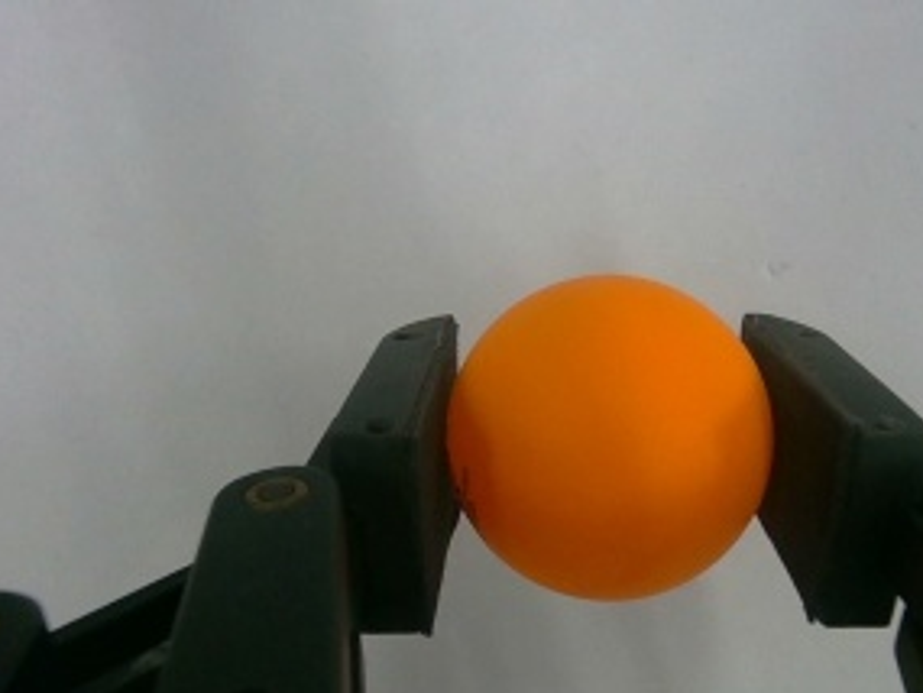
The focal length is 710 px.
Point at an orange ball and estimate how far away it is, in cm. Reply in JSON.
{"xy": [610, 432], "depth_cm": 7.7}
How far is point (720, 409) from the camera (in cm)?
8.0
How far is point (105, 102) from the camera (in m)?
0.14
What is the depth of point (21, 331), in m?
0.14
